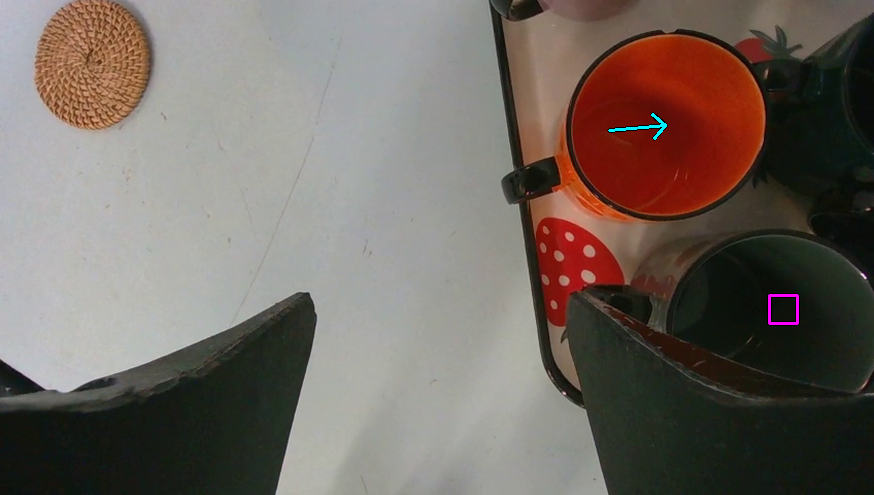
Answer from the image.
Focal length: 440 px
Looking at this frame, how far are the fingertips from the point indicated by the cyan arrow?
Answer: It's 20.9 centimeters.
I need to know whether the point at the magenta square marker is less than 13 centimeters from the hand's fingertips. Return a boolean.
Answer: false
